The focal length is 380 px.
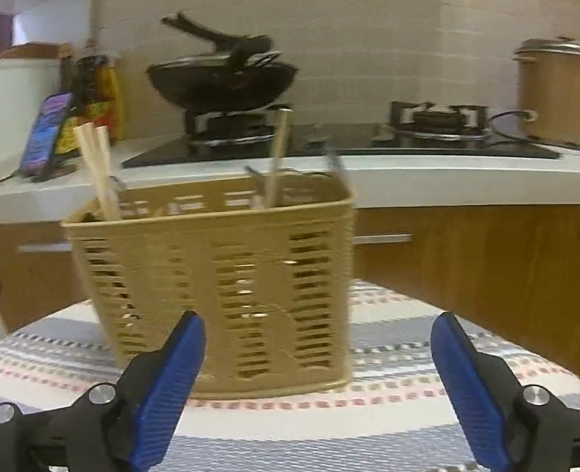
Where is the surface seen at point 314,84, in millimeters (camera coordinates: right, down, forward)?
(62, -405, 949)

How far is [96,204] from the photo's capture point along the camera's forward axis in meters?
0.254

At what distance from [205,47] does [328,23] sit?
13.41 inches

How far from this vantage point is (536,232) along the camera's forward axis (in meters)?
0.475

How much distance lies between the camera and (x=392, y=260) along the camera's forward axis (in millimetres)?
495

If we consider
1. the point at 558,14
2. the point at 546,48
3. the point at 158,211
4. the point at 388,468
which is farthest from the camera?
the point at 558,14

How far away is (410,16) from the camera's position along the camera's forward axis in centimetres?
85.9

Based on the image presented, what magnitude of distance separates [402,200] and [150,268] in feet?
1.080

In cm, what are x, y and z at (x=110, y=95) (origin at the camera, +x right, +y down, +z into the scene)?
(-47.4, -35.8, 85.5)

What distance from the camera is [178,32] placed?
2.979ft

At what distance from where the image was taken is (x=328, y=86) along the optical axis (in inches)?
37.40

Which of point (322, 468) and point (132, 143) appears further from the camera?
point (132, 143)

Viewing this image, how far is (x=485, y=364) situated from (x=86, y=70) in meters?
0.995

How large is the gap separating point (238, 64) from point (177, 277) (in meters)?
0.426

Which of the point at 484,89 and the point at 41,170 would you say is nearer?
the point at 41,170

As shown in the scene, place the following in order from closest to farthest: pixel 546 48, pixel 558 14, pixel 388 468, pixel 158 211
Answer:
pixel 388 468
pixel 158 211
pixel 546 48
pixel 558 14

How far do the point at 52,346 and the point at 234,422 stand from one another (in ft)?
0.714

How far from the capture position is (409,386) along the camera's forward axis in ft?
0.862

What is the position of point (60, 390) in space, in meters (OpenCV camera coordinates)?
(-0.205, 0.135, 0.267)

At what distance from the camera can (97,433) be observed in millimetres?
63

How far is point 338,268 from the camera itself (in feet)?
0.743

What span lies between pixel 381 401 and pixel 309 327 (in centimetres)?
8.1

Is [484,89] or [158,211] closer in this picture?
[158,211]
